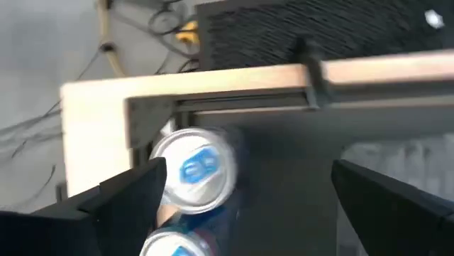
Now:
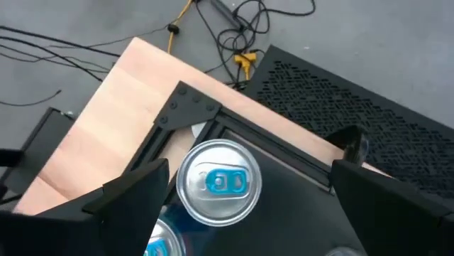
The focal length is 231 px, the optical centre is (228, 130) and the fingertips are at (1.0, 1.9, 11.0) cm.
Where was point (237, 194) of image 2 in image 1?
[213, 170]
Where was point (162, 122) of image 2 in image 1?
[135, 144]
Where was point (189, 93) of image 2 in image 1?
[140, 104]
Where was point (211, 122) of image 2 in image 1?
[175, 116]
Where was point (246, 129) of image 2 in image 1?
[208, 101]
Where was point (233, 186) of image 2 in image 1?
[205, 167]
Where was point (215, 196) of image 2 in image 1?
[198, 184]
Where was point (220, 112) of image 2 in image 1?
[177, 102]
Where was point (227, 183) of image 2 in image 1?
[200, 167]
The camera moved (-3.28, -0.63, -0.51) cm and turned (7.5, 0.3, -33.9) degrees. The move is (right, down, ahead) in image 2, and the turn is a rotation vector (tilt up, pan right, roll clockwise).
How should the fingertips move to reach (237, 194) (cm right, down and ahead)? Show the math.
In image 1: (213, 170)
Lens distortion: small
With the camera's turn undone = (213, 170) rotated by (-7.5, -0.3, 33.9) degrees = (182, 184)
Shift in x = 182 - 237 = -55 px
Pixels from centre = 182 - 228 = -46 px
Depth = (focal length * move right - pixels from centre * move ahead) / shift = (231 * (-3.28) - (-46) * (-0.51)) / (-55) = (-757.68 - 23.46) / (-55) = -781.14 / (-55) = 14.2 cm
Right of the camera = (x - centre x) * depth / focal length = (237 - 228) * 14.2 / 231 = 0.6 cm
Down from the camera = (y - centre y) * depth / focal length = (194 - 130) * 14.2 / 231 = 3.9 cm
From the fingertips = (right, down, depth) - fingertips = (0.6, 3.9, 14.2) - (1.0, 1.9, 11.0) = (-0.4, 2.0, 3.2) cm
Between the fingers? no
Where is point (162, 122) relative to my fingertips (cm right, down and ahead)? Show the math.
In image 1: (135, 144)
Lens distortion: small
With the camera's turn undone = (135, 144) rotated by (-7.5, -0.3, 33.9) degrees = (133, 118)
Shift in x = 133 - 162 = -29 px
Pixels from centre = 133 - 228 = -95 px
Depth = (focal length * move right - pixels from centre * move ahead) / shift = (231 * (-3.28) - (-95) * (-0.51)) / (-29) = (-757.68 - 48.45) / (-29) = -806.13 / (-29) = 27.8 cm
Right of the camera = (x - centre x) * depth / focal length = (162 - 228) * 27.8 / 231 = -7.9 cm
Down from the camera = (y - centre y) * depth / focal length = (122 - 130) * 27.8 / 231 = -1.0 cm
From the fingertips = (right, down, depth) - fingertips = (-7.9, -1.0, 27.8) - (1.0, 1.9, 11.0) = (-8.9, -2.9, 16.8) cm
Between the fingers? no
